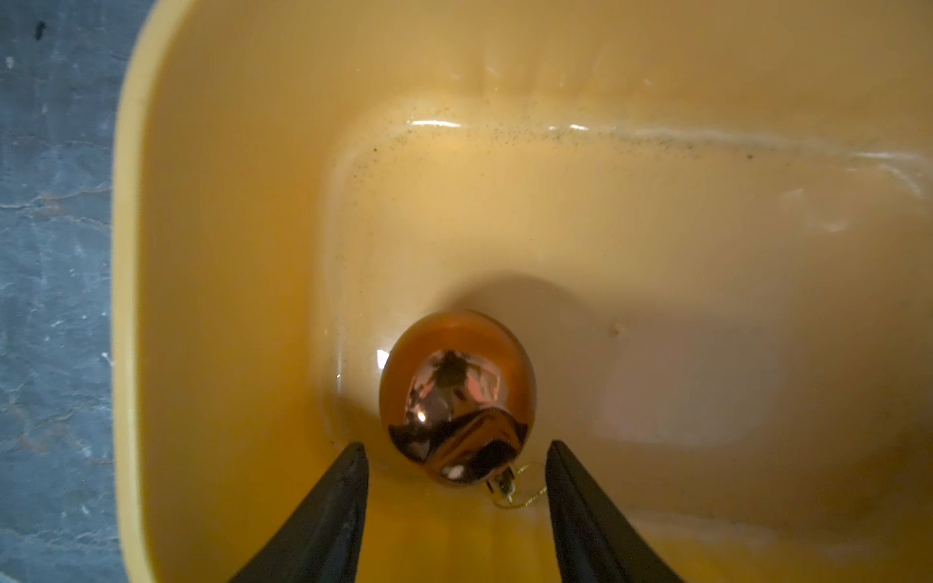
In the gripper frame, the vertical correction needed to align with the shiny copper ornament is 1.0 inches up.
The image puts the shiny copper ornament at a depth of 3.3 inches.
